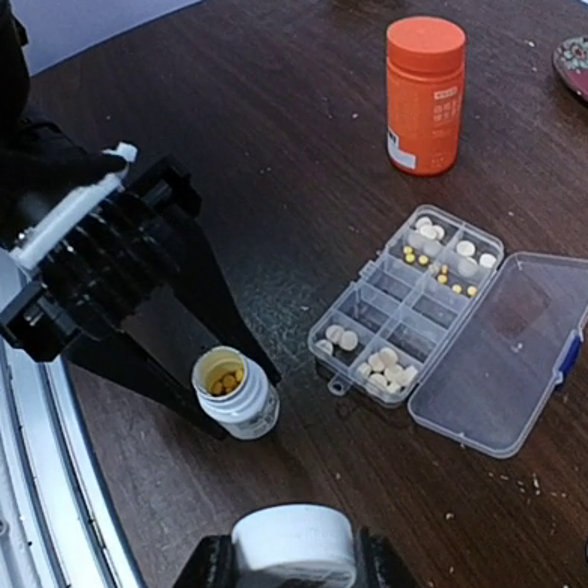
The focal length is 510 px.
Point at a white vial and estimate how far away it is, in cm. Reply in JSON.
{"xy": [247, 412], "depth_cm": 19.8}
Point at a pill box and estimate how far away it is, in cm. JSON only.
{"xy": [492, 352], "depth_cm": 26.5}
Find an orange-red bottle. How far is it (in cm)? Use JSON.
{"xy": [424, 47], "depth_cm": 28.4}
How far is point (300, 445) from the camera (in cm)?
26.5
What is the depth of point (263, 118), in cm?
43.4
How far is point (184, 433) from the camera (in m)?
0.28
